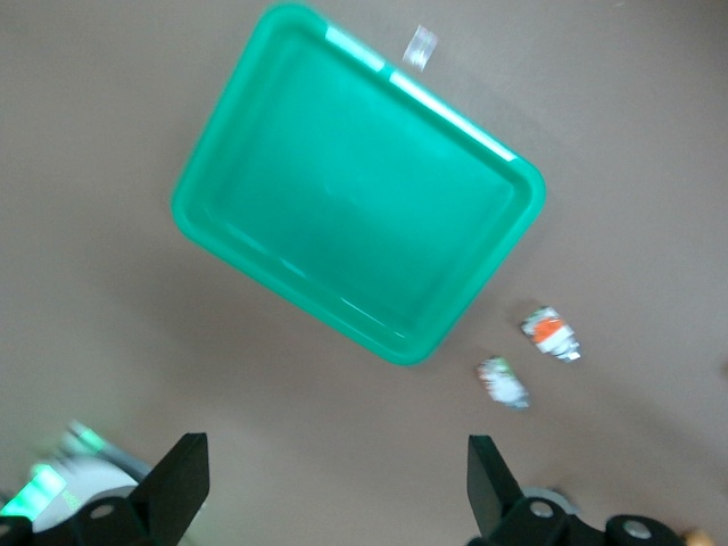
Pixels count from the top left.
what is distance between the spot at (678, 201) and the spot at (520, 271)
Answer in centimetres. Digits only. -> 18.8
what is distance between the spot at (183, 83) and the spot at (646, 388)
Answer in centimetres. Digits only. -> 67.6
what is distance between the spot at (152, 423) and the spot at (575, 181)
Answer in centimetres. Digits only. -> 64.6
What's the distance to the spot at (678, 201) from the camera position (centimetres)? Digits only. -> 49.2
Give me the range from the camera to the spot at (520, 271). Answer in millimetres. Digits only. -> 529
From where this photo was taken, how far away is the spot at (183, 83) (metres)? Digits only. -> 0.482
